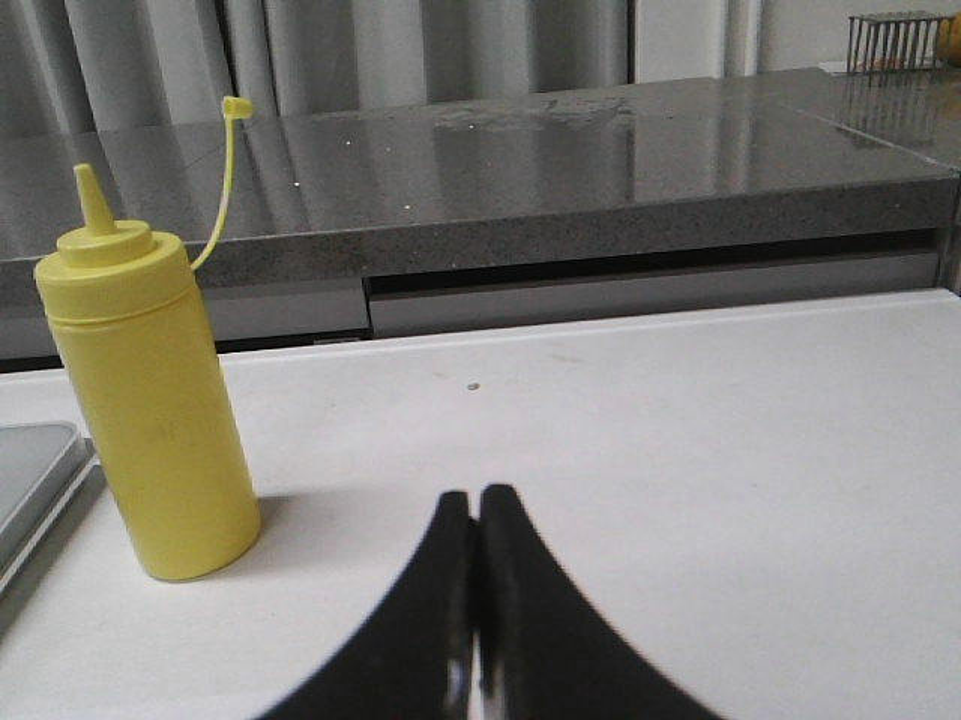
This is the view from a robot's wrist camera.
**how far till the fingertips are even with the bottle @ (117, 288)**
0.192 m

**Q: lateral offset of the bottle from the end effector's fingertips.**
0.150 m left

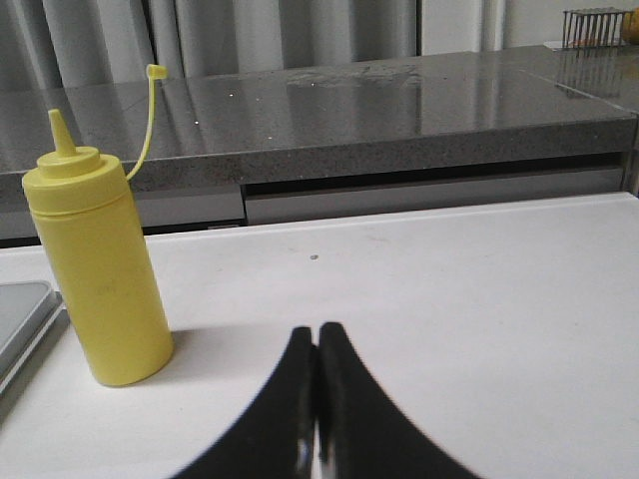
**how far till the fingertips are even with the bottle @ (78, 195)**
0.192 m

**Q: lateral offset of the bottle from the end effector's fingertips.**
0.150 m left

